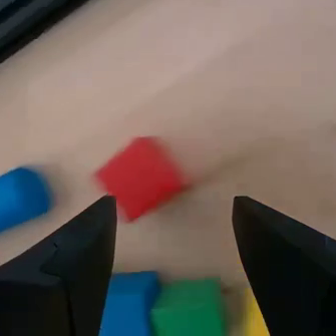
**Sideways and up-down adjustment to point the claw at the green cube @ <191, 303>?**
11 mm right / 55 mm down

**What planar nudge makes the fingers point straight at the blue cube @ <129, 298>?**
16 mm left / 56 mm down

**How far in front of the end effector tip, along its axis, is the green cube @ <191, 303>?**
18 mm

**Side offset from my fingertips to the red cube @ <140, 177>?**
11 mm left

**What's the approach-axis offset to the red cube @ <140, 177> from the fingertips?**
39 mm

